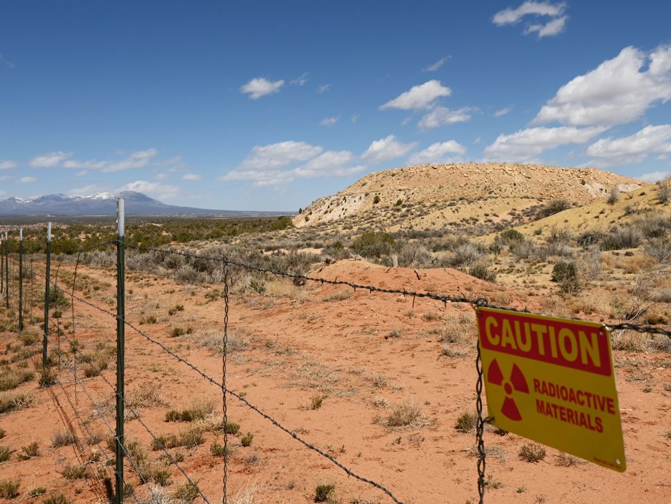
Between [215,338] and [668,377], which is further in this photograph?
[215,338]

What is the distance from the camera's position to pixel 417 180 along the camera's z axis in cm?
7825

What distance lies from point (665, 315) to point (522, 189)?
63.1 m

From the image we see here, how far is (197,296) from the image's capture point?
61.9 feet

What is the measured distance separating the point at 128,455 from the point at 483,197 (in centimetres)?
6369

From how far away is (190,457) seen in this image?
624 centimetres

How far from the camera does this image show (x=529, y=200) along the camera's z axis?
60.5m

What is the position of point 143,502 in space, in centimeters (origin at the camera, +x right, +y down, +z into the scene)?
(-213, 278, 511)

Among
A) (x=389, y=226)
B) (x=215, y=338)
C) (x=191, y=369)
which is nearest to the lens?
(x=191, y=369)

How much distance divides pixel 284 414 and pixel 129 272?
21.8 metres

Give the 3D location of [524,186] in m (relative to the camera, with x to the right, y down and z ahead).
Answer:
(29.65, -10.17, 70.63)

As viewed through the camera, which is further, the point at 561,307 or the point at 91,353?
the point at 561,307

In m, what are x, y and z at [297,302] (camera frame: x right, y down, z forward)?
(-1.39, 1.85, 16.66)

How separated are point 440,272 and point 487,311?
15.2m

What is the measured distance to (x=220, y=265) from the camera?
24071 mm

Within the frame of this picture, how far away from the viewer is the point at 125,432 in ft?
22.9

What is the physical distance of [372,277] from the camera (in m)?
17.2

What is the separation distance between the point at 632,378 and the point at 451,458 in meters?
4.57

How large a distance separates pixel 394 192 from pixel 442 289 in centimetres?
6022

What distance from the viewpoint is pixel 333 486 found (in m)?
5.31

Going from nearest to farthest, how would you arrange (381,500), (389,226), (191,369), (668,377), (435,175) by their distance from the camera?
1. (381,500)
2. (668,377)
3. (191,369)
4. (389,226)
5. (435,175)

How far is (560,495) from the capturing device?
4.98 m

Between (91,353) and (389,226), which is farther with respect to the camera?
(389,226)
